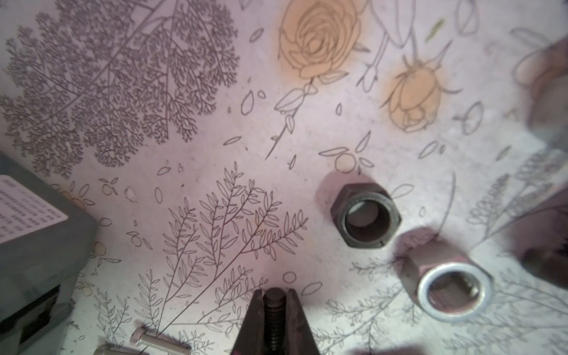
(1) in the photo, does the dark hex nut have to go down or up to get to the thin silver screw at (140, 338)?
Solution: Down.
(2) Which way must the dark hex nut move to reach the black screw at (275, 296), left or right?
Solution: Left.
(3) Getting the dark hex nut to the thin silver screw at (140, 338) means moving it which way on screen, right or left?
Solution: Left.
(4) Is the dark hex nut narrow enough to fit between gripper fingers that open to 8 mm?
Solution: No.
